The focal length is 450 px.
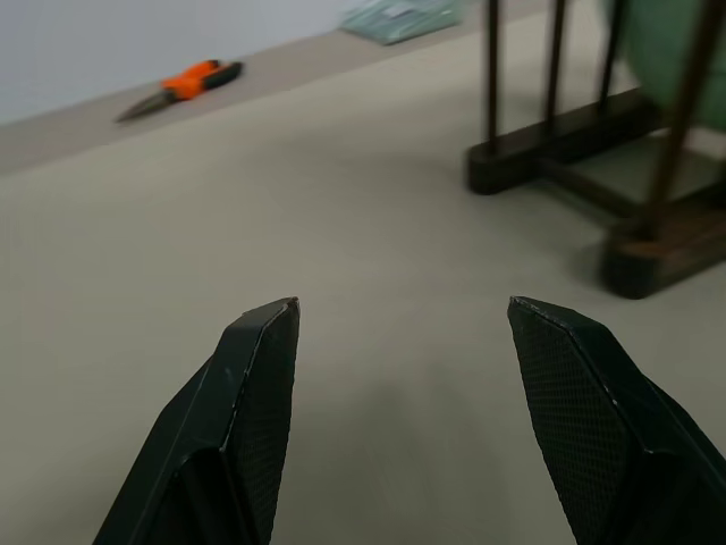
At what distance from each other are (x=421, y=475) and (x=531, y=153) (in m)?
0.187

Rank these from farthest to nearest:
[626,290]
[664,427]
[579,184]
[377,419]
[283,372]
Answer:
[579,184] → [626,290] → [377,419] → [283,372] → [664,427]

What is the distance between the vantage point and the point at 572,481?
7.5cm

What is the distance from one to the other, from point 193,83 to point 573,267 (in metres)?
0.438

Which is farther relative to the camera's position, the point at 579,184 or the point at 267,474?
the point at 579,184

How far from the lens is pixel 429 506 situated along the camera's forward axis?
3.77 inches

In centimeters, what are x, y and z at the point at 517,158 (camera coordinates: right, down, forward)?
(8.0, -6.1, 23.3)

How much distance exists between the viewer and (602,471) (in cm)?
6.6

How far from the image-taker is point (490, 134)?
0.230m

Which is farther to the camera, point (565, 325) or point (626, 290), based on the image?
point (626, 290)

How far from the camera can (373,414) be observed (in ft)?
0.391

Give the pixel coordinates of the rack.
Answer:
(567, 160)

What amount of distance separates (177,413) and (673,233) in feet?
0.585

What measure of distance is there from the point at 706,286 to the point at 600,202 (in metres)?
0.055

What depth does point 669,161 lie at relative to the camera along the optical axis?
0.145m

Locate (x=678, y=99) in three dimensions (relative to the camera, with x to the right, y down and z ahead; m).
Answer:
(0.095, -0.053, 0.135)

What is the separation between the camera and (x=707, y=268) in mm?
169

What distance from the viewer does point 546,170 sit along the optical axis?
0.747 feet
